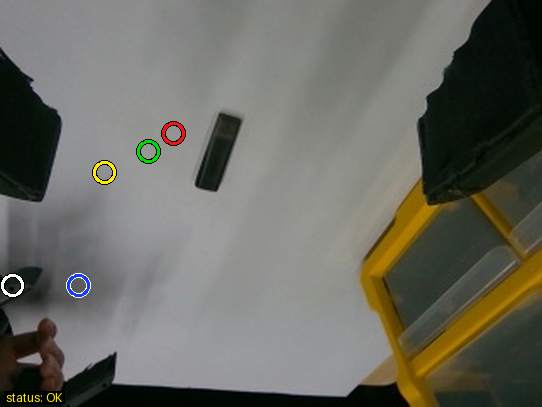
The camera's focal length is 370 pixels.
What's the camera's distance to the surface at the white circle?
The camera is 22 cm from the surface at the white circle.
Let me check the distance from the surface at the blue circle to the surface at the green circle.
The distance is about 17 cm.
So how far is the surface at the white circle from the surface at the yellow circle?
Looks like 10 cm.
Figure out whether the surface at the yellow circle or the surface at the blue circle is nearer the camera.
The surface at the yellow circle is the nearer one.
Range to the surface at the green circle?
About 27 cm from the camera.
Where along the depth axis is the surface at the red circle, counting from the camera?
It's 26 cm away.
